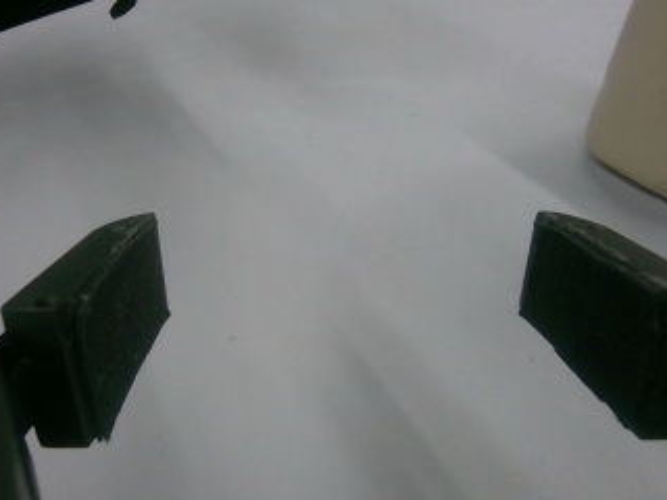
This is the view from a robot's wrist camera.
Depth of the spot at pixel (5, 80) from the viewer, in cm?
Roughly 37.6 centimeters.
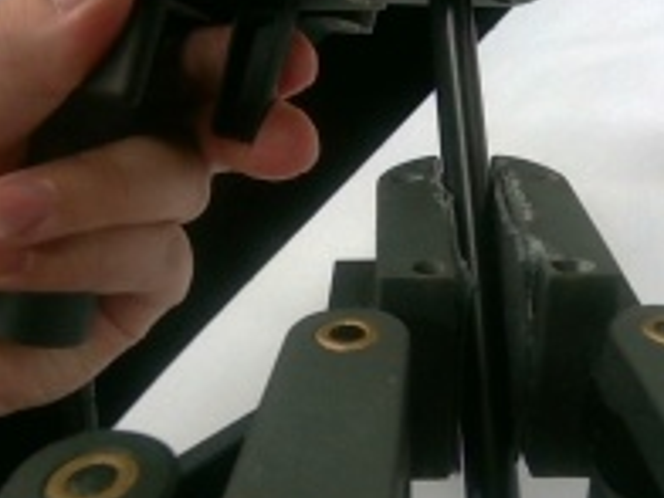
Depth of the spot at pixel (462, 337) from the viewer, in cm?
Roughly 8.3 centimeters.
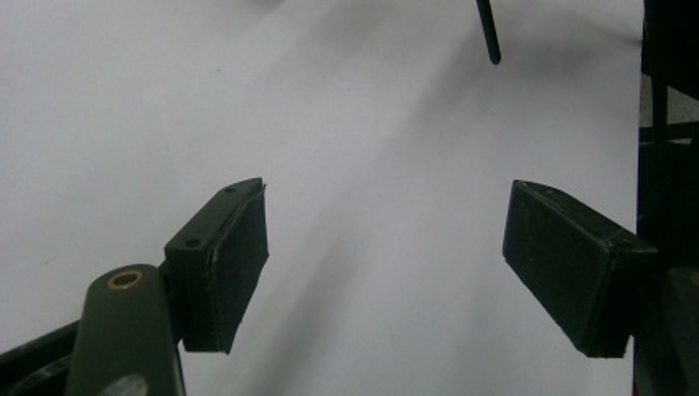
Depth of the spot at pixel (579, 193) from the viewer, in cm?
Roughly 21.2 centimeters.
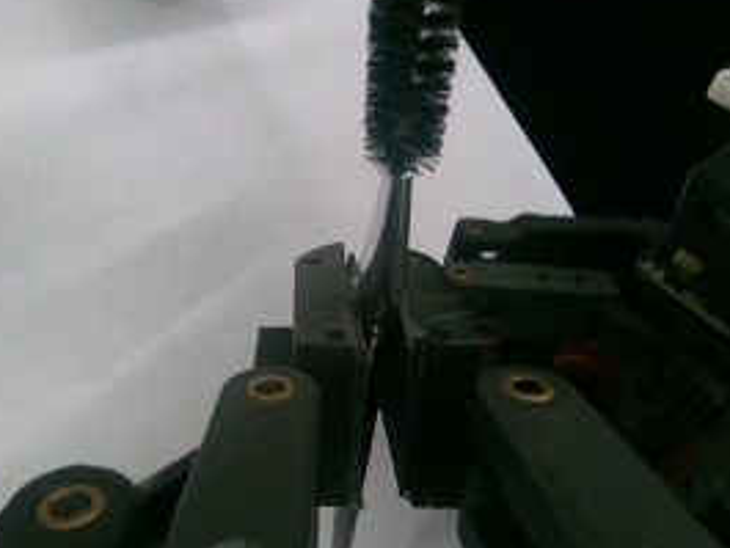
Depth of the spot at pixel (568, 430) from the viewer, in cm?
Roughly 6.8 centimeters.
